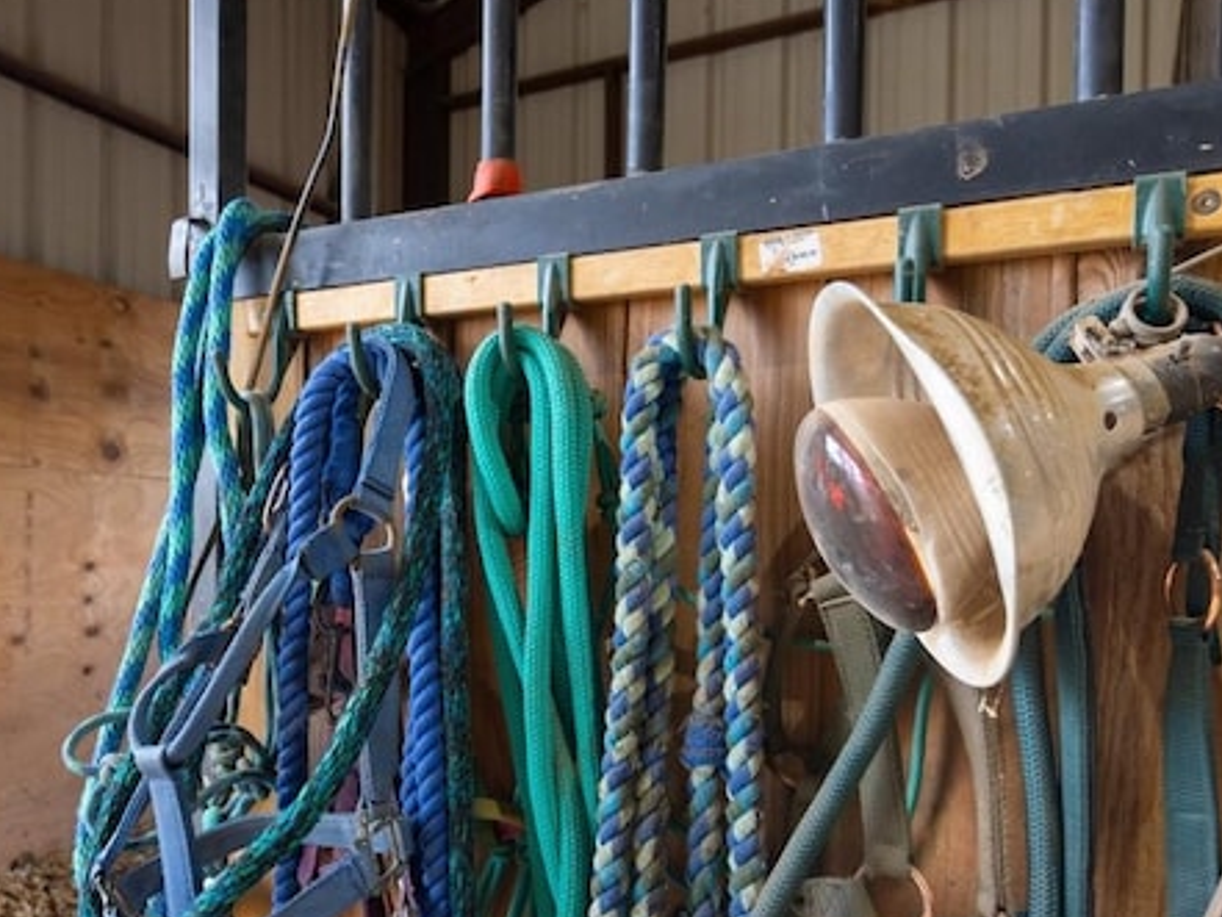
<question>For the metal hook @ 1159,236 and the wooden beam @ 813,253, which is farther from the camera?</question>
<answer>the wooden beam</answer>
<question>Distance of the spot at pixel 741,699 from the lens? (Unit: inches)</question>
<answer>34.4 inches</answer>
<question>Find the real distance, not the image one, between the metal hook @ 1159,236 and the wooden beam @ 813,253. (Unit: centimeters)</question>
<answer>21.6 centimeters</answer>
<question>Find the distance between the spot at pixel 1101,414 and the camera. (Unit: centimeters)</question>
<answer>68.9 centimeters</answer>
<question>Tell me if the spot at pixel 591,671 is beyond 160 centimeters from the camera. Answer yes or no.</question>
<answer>no</answer>
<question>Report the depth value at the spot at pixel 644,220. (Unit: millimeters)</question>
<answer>976 millimeters</answer>
